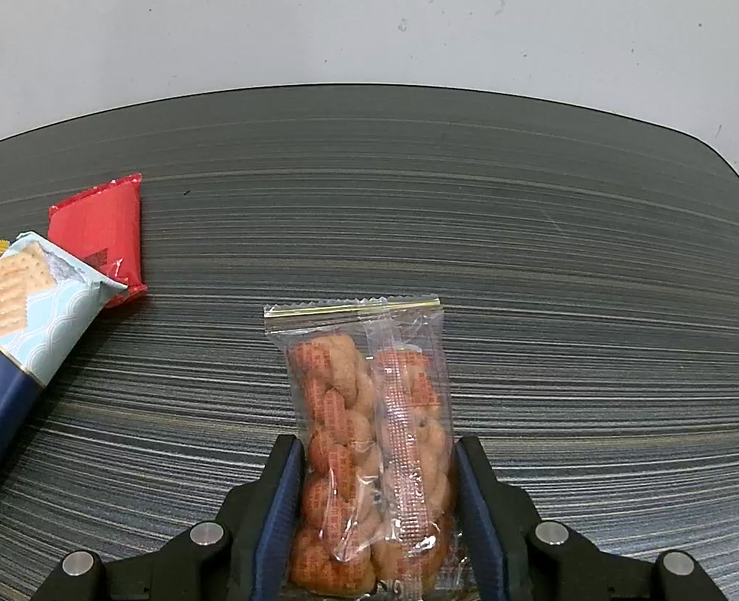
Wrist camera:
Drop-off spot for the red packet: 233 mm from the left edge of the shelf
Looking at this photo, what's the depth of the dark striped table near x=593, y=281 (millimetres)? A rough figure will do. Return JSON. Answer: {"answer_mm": 180}
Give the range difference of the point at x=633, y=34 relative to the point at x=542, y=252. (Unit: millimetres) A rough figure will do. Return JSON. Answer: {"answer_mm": 87}
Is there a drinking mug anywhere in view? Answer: No, there isn't.
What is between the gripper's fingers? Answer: A clear packet of brown, twisted snacks.
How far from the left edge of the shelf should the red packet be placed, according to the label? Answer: It should be placed 233 mm from the left edge of the shelf.
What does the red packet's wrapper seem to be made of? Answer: It seems to be made of shiny, thin plastic film.
